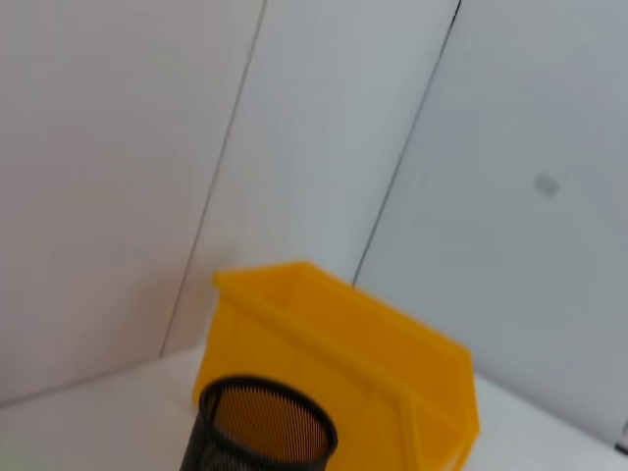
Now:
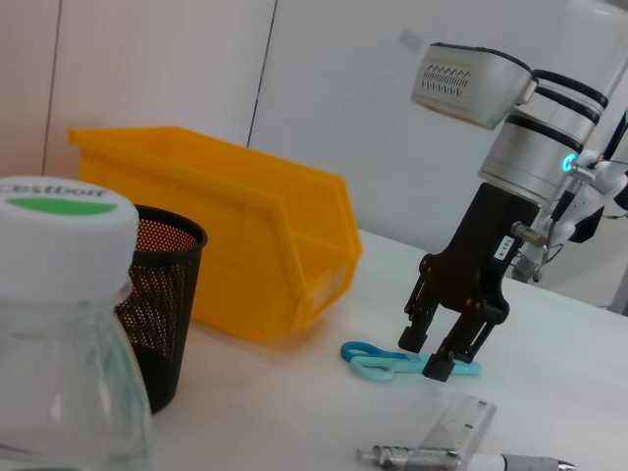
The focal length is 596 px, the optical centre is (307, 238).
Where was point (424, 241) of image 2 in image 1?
[535, 396]
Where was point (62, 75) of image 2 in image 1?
[213, 209]
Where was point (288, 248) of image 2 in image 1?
[411, 442]
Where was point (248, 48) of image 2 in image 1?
[380, 175]
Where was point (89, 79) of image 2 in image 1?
[235, 212]
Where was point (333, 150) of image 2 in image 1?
[449, 283]
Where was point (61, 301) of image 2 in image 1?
out of view
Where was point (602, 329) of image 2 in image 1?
out of view
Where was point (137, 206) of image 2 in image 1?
[271, 380]
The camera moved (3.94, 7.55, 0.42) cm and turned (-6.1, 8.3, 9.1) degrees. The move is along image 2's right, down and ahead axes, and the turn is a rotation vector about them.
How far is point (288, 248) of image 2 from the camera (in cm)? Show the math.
Match in image 1: (411, 442)
Lens distortion: small
With the camera's turn undone = (411, 442) rotated by (6.1, -8.3, -9.1) degrees = (347, 359)
Disparity in y = 359 - 248 = 111 px
Pixels from centre = 359 - 238 = 121 px
Depth = (focal length * move down - pixels from centre * move ahead) / disparity = (596 * 7.55 - 121 * 0.42) / 111 = (4499.8 - 50.82) / 111 = 4448.98 / 111 = 40.1 cm
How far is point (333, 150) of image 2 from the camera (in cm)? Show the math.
Match in image 1: (449, 283)
Lens distortion: small
With the camera's turn undone = (449, 283) rotated by (6.1, -8.3, -9.1) degrees = (361, 204)
Disparity in y = 204 - 150 = 54 px
Pixels from centre = 204 - 238 = -34 px
Depth = (focal length * move down - pixels from centre * move ahead) / disparity = (596 * 7.55 - (-34) * 0.42) / 54 = (4499.8 - (-14.28)) / 54 = 4514.08 / 54 = 83.6 cm
